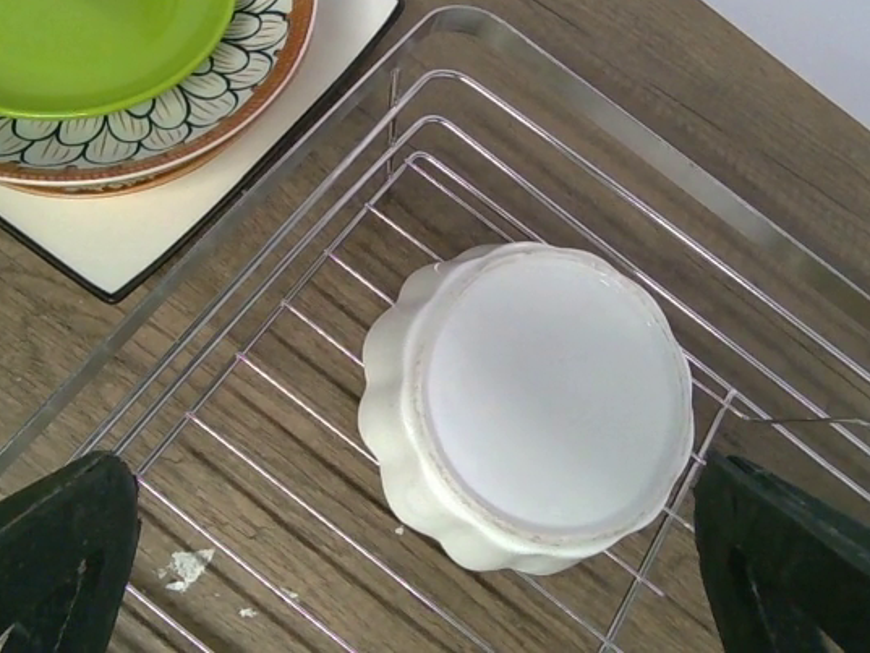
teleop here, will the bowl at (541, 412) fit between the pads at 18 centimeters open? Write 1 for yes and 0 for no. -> 1
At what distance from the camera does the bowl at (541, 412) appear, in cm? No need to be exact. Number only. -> 23
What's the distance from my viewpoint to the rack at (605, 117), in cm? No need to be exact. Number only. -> 24
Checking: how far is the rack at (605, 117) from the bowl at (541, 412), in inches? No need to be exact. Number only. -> 4
